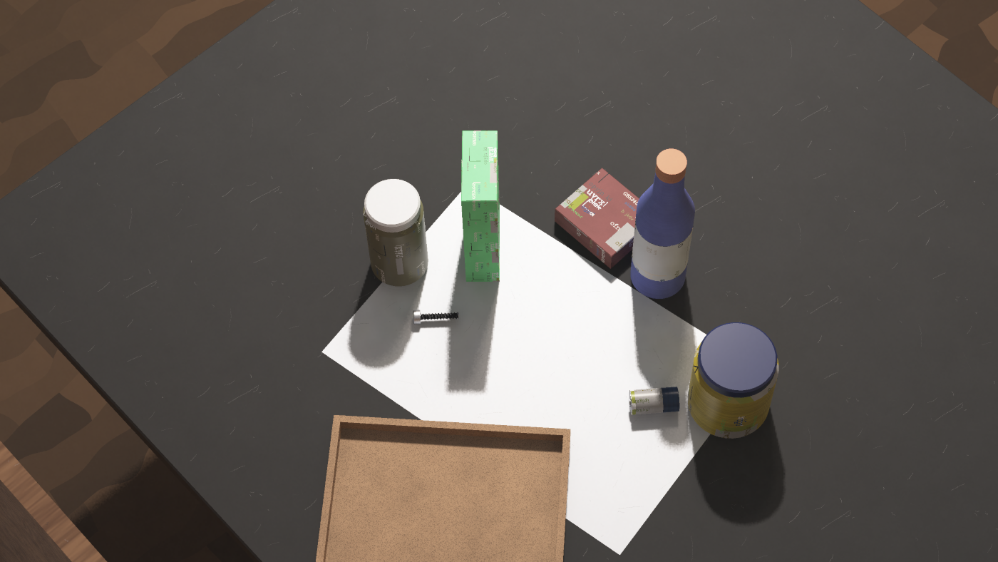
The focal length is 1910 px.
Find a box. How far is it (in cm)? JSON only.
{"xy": [601, 217], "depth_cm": 208.5}
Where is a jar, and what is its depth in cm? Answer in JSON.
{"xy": [395, 232], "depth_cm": 197.8}
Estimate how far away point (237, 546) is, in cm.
259.5
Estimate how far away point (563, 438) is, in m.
1.970
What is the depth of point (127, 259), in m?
2.100
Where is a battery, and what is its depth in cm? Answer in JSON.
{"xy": [654, 400], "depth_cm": 198.2}
